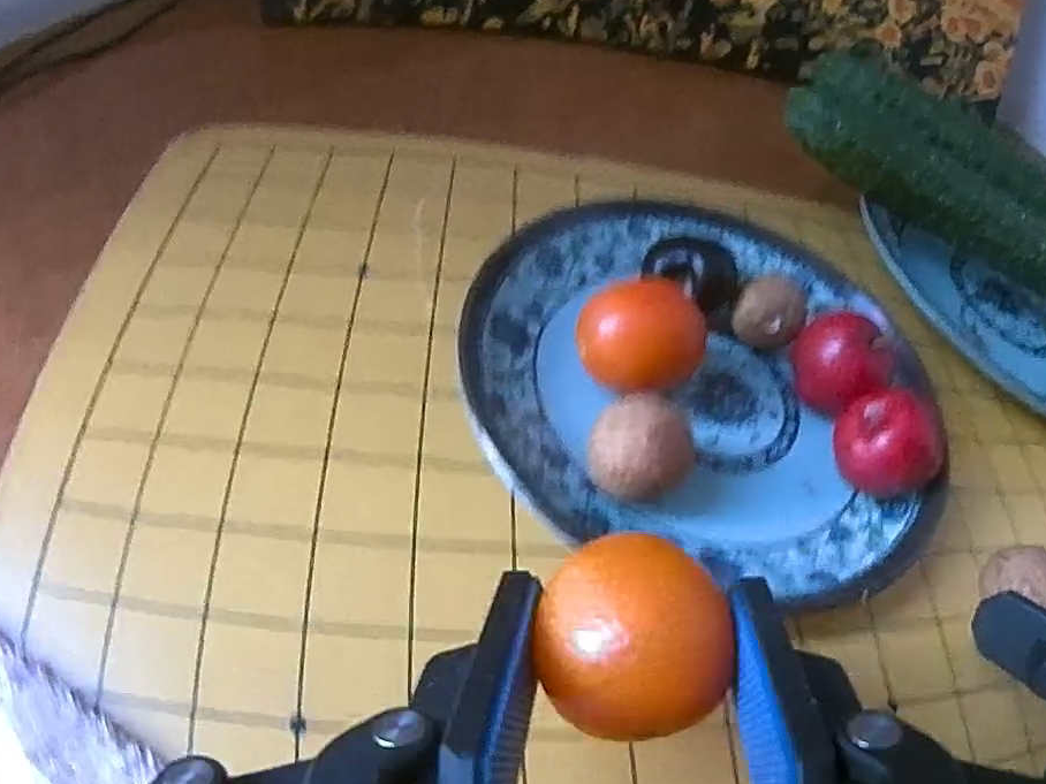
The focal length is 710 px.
Input: If the image were mistakenly rotated a full 360 degrees, which side of centre would the yellow grid board at (250, 508) land on, left or right?
Output: left
Input: Is it true that the fruit plate at (999, 326) is anywhere but the left half of the image?
Output: yes
Input: Suppose we store range-from-camera for the small brown fruit at (641, 450) and the orange at (634, 626). Which gets the minimum of the two ranges, the small brown fruit at (641, 450) or the orange at (634, 626)?
Output: the orange
